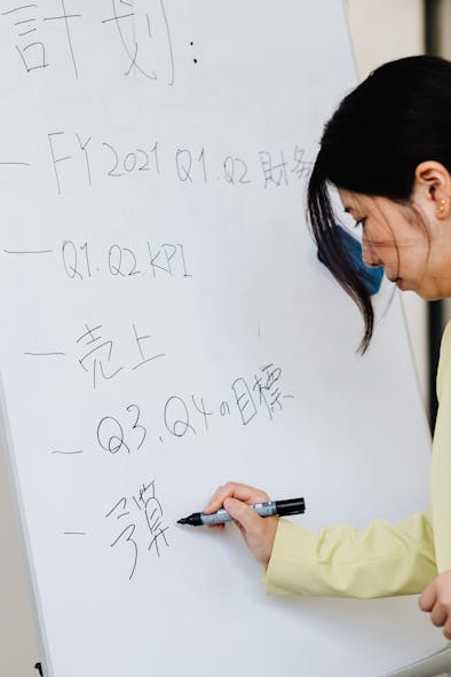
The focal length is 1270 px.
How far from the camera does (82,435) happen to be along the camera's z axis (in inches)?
57.1

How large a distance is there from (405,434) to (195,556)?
0.41 metres

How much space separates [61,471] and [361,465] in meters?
0.47

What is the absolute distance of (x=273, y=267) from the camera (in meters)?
1.70

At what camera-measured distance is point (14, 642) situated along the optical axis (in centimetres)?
190

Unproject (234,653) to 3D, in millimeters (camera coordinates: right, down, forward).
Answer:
(10, 382, 1532)

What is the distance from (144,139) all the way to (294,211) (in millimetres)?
257

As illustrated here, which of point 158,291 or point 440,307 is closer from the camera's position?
point 158,291

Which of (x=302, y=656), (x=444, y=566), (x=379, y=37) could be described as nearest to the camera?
(x=444, y=566)

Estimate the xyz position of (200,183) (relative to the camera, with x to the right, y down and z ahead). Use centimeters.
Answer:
(-3, -20, 164)

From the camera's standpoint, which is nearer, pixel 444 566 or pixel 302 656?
pixel 444 566

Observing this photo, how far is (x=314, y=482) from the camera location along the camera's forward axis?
1.66 meters

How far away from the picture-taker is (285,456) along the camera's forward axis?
64.7 inches

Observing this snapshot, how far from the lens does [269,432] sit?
5.35ft

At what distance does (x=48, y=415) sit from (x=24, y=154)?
12.0 inches

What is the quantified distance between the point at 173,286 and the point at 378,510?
43 cm

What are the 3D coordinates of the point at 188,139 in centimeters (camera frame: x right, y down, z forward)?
(-5, -26, 164)

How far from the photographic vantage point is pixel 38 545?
139cm

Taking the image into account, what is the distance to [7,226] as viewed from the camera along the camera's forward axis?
1440 mm

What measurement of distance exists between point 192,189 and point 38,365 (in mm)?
340

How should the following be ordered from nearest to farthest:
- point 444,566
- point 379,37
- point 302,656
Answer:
1. point 444,566
2. point 302,656
3. point 379,37

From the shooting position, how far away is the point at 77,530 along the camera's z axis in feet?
4.67

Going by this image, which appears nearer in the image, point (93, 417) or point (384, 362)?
point (93, 417)
